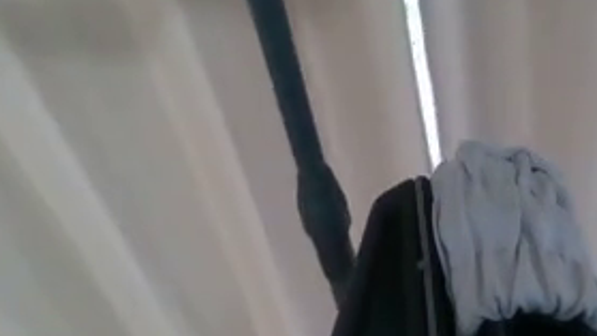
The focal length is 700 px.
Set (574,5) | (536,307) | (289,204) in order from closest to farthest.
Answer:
(536,307) → (574,5) → (289,204)

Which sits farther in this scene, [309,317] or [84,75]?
[309,317]

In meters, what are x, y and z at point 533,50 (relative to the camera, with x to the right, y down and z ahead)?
(0.249, -0.126, 0.744)

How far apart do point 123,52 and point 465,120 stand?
0.361m

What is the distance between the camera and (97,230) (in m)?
0.893

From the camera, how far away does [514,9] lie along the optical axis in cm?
71.5

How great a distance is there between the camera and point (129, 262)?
91.5 cm

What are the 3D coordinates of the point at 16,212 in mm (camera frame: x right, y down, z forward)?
(-340, 56, 913)

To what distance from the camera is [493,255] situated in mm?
98

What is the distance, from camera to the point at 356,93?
2.547 ft

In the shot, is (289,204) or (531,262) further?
(289,204)

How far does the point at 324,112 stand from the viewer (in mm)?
817

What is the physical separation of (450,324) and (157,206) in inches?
31.70

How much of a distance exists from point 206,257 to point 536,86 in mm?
467

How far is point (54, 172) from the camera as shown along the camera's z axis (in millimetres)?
838

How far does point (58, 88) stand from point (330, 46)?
276mm

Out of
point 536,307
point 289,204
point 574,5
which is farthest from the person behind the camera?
point 289,204

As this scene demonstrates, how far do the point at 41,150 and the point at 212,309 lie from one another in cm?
32.6

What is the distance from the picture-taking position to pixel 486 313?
0.298 ft

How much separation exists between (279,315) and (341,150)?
10.67 inches

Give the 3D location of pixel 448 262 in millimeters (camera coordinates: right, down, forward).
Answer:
(21, 13, 100)

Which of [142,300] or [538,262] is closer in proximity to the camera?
[538,262]

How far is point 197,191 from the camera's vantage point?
0.869m
